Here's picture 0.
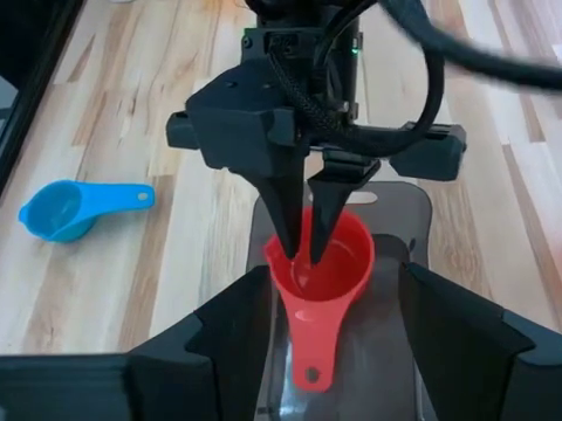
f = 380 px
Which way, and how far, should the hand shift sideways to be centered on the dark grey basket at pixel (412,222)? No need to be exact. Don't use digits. Right ten centimetres.
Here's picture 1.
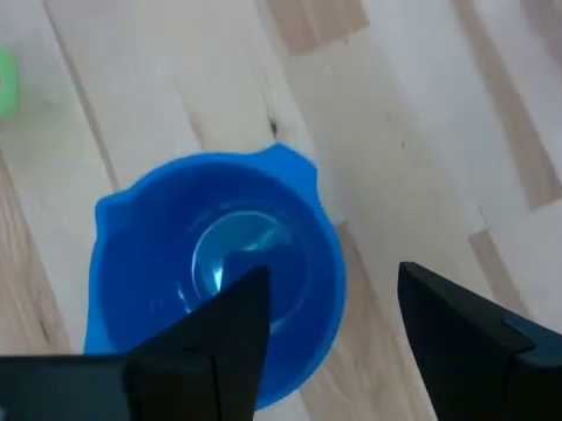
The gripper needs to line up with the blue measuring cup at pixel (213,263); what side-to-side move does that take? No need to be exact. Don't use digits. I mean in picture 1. Left five centimetres.
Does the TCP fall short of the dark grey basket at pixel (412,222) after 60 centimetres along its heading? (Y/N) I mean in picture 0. N.
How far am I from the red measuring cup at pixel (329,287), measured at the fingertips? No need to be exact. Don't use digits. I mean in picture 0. Twenty-two centimetres.
